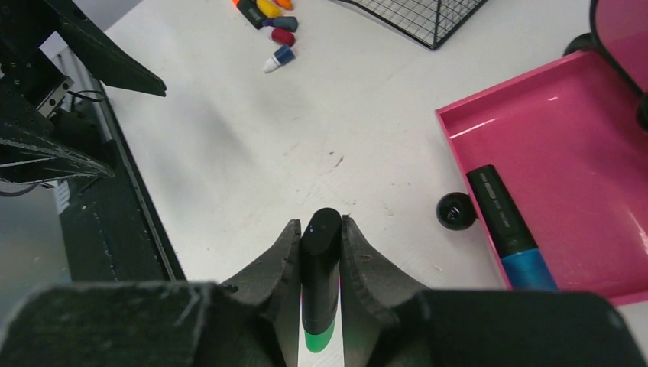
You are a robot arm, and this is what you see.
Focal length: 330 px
Let me know the depth of point column 496, row 317.
A. 3.2 cm B. 1.6 cm
A
Give the depth of point column 475, row 124 relative to the camera.
A. 28.8 cm B. 47.8 cm
A
From this vantage point, how far off is point column 477, row 264?
A. 60.3 cm B. 30.7 cm
B
Say the depth of point column 377, row 238.
A. 9.8 cm B. 34.6 cm C. 65.1 cm D. 18.4 cm
B
What's the distance from my viewpoint to point column 435, row 301?
A. 1.5 cm B. 3.3 cm C. 0.7 cm D. 0.3 cm
B
Range to point column 192, row 128?
A. 23.6 cm B. 16.3 cm C. 49.4 cm D. 34.2 cm
C
How far is point column 62, row 237 to point column 477, row 264?
A. 57.2 cm B. 18.5 cm C. 32.5 cm
A
quick q: point column 62, row 237 under 100 cm from the cam?
A. Yes B. No
A
